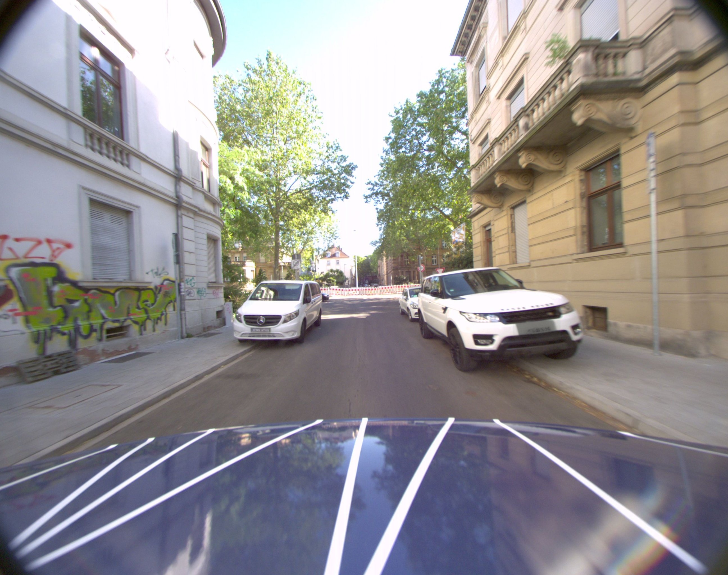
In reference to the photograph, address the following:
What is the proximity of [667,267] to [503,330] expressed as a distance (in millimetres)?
3294

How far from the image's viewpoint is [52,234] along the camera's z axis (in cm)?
491

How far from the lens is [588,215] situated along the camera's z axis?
6.11m

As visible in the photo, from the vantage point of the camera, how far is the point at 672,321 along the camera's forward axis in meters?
4.21

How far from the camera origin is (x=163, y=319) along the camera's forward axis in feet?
24.4

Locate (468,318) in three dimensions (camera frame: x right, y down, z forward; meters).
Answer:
(1.67, 0.46, 4.17)

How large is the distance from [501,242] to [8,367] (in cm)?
1273

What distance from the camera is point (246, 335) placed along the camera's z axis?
6.62 metres

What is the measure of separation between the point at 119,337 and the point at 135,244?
239 centimetres

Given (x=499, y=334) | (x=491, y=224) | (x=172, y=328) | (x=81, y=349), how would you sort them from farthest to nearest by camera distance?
(x=491, y=224) > (x=172, y=328) > (x=81, y=349) > (x=499, y=334)

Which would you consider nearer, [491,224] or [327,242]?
[491,224]

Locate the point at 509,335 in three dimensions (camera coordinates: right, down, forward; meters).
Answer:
(2.13, 0.67, 3.77)

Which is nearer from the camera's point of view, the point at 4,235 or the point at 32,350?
the point at 4,235

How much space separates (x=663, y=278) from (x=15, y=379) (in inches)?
435

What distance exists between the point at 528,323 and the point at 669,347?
2704mm

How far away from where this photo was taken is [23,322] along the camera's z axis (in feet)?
14.7

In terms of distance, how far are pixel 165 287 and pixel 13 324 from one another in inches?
132

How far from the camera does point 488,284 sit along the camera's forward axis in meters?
6.22

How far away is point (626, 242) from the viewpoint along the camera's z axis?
5.03 m

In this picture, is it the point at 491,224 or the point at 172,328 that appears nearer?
the point at 172,328

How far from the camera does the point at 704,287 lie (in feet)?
13.5

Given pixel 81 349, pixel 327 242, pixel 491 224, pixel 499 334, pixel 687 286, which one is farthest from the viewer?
pixel 327 242

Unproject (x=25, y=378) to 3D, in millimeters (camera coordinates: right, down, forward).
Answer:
(-5724, 1477, 4306)
